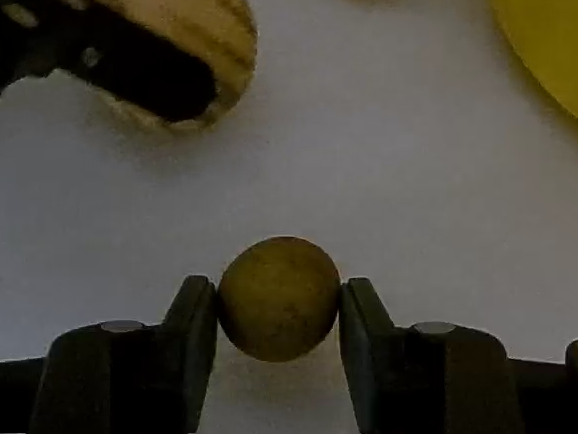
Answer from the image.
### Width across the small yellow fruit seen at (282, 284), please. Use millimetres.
20 mm

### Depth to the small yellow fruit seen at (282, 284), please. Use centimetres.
12.2 cm

